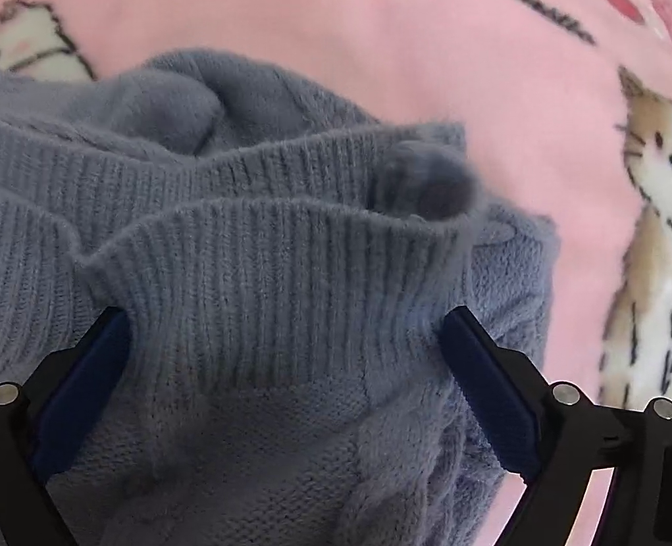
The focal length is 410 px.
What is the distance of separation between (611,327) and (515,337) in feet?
0.28

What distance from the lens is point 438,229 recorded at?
0.331ft

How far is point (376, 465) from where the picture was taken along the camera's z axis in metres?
0.10

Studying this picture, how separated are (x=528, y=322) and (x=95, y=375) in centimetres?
13.2

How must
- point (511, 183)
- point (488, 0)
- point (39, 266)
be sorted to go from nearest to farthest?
1. point (39, 266)
2. point (511, 183)
3. point (488, 0)

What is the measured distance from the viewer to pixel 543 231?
0.427 feet

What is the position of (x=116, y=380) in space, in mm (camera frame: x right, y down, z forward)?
(-58, 32, 96)

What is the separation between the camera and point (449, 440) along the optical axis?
0.397ft

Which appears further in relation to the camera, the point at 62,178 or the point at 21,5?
the point at 21,5

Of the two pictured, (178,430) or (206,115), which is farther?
(206,115)

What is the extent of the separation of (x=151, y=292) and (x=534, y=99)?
21.9 centimetres

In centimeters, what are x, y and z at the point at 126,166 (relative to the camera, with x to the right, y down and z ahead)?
(-6.0, -2.9, 10.3)

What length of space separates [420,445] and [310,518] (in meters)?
0.04

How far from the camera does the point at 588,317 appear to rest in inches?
6.57

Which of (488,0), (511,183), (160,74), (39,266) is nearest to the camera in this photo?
(39,266)

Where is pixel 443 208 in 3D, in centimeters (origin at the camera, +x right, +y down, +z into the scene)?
(3.1, -1.8, 11.3)

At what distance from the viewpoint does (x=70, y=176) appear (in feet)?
0.33

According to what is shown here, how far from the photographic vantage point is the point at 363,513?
9.9 cm

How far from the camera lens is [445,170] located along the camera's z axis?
0.366 ft

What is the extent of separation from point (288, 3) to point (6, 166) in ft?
0.60

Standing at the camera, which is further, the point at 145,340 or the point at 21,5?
the point at 21,5

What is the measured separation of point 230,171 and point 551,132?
18.0 centimetres

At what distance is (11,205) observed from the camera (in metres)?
0.10
